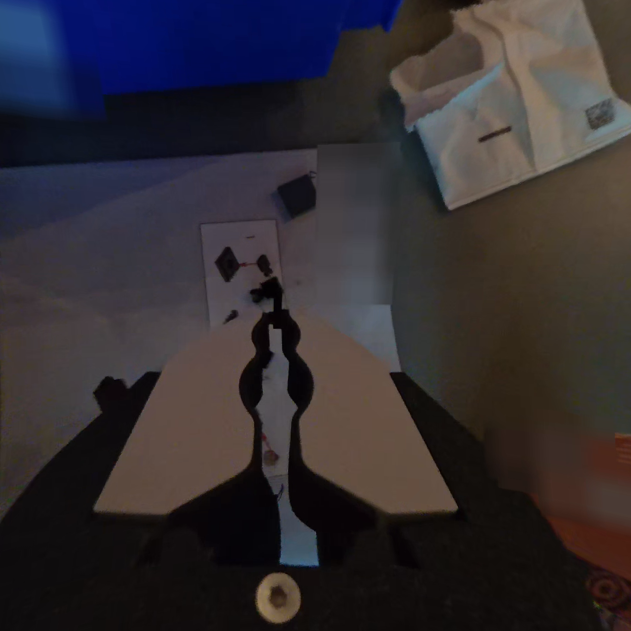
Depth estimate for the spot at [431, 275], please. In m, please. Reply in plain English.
The spot at [431, 275] is at a depth of 0.184 meters.
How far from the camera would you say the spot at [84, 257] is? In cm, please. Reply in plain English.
Looking through the camera, the spot at [84, 257] is about 15.5 centimeters away.
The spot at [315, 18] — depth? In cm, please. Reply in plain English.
The estimated depth of the spot at [315, 18] from the camera is 15.0 centimeters.
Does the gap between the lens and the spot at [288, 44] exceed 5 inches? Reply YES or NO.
YES
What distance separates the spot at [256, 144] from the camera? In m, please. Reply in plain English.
The spot at [256, 144] is at a depth of 0.180 meters.
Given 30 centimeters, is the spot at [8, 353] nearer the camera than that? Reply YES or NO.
YES
